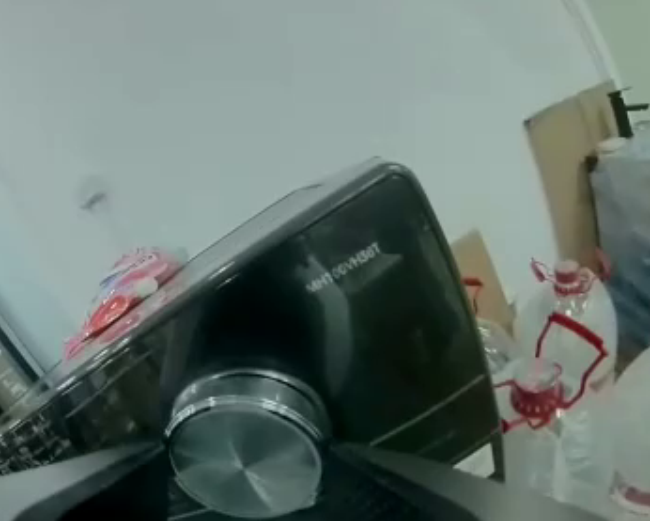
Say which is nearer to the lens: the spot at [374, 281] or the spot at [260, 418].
The spot at [260, 418].

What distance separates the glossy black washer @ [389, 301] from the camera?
9.9 centimetres.

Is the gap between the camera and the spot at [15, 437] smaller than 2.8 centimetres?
No.

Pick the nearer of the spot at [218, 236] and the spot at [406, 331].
The spot at [406, 331].

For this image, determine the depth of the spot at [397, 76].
75.8 centimetres.

